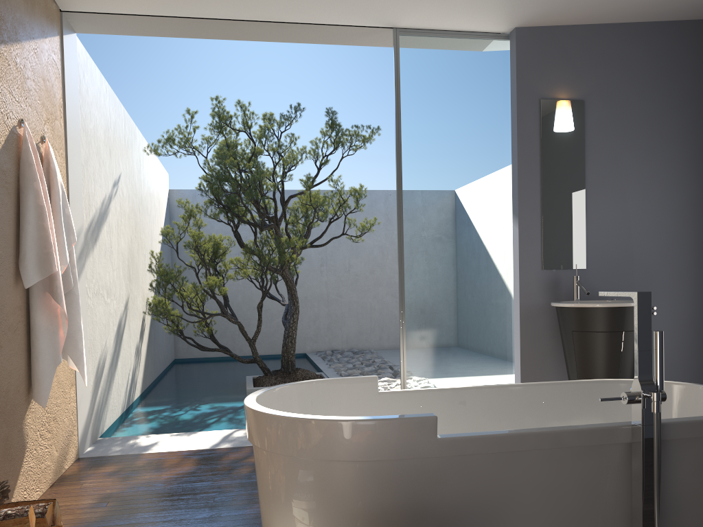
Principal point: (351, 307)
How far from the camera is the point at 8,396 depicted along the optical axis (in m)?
2.95

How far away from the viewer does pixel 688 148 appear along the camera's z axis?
4758 mm

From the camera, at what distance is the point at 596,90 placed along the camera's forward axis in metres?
4.61

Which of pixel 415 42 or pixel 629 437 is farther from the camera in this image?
pixel 415 42

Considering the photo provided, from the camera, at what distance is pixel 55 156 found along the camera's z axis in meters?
3.82

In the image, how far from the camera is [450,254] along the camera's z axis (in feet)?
15.0

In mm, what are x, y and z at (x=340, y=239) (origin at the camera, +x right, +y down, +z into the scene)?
(-181, -1164, 10331)

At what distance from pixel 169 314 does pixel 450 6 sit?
3.74 m

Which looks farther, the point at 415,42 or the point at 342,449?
the point at 415,42

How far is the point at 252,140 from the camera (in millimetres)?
6418

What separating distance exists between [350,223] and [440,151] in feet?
6.80

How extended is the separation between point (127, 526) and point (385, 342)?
25.6ft

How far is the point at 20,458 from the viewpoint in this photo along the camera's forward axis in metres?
3.09

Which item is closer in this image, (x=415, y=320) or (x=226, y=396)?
(x=415, y=320)

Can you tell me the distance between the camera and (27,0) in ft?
11.2

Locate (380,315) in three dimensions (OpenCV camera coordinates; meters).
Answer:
(0.50, 0.13, 10.50)

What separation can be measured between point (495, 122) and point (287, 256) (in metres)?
2.77

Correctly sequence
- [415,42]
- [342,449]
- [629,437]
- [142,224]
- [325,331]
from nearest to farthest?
[342,449], [629,437], [415,42], [142,224], [325,331]

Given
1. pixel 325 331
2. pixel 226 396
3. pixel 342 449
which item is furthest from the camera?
pixel 325 331

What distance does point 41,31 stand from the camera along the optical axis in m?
3.63

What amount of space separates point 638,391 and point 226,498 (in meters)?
2.19

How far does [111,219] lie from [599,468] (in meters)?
4.68

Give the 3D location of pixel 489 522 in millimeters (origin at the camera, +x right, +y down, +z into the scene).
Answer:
(458, 712, 2011)
